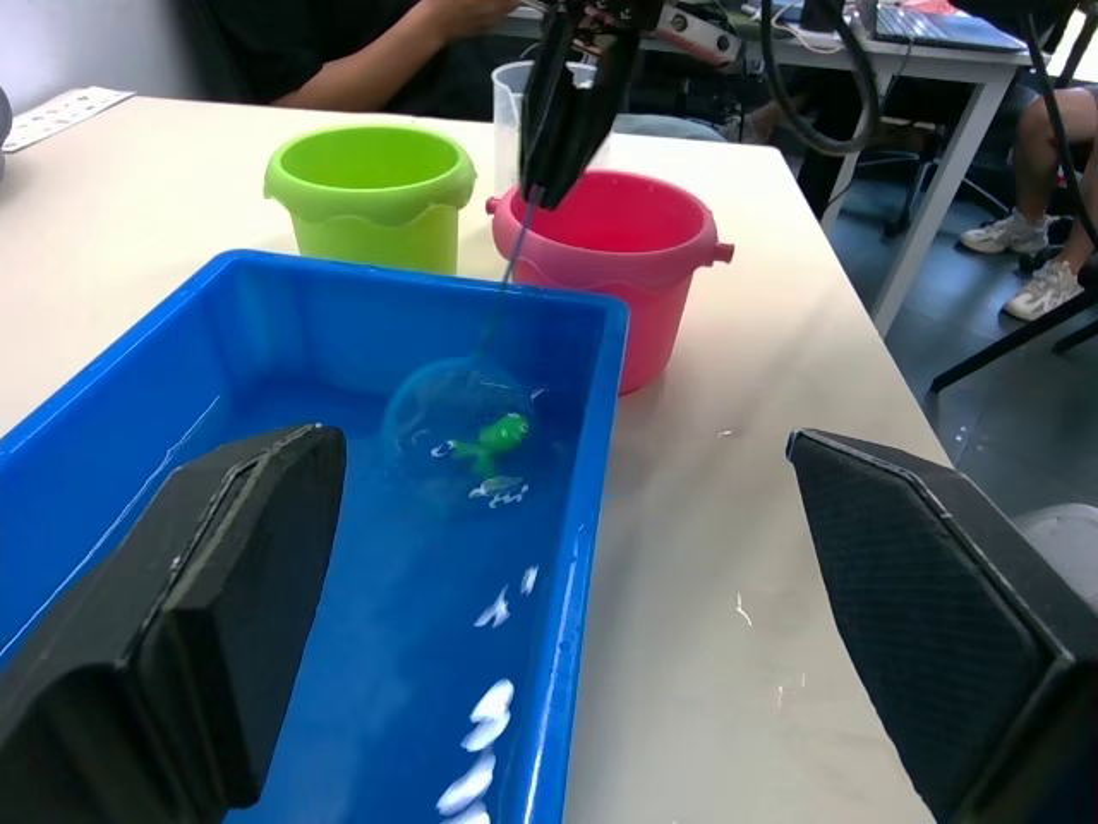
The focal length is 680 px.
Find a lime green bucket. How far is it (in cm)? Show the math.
Pixel: (383, 206)
Opposite edges: (267, 178), (462, 206)
Apparent size = sqrt((462 - 267)^2 + (206 - 178)^2) = 197 px
Physical size ≈ 9.9 cm
Distance from the camera = focal length * physical size / apparent size = 680 * 9.9 / 197 = 34.2 cm
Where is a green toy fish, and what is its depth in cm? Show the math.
Pixel: (501, 436)
Opposite edges: (474, 459), (514, 412)
Apparent size = sqrt((514 - 474)^2 + (459 - 412)^2) = 62 px
Physical size ≈ 2.7 cm
Distance from the camera = focal length * physical size / apparent size = 680 * 2.7 / 62 = 29.6 cm
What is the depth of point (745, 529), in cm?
28.6
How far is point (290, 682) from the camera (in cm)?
7.7
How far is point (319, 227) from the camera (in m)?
0.340
